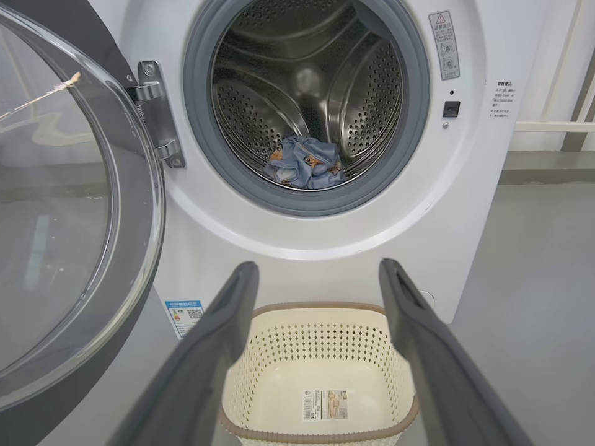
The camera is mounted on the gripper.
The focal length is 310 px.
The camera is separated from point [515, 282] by 73.2 cm.
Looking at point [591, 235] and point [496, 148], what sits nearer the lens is point [496, 148].
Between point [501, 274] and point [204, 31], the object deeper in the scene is point [501, 274].
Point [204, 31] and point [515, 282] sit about 86.1 cm from each other.
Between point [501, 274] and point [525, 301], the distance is 10.2 cm.
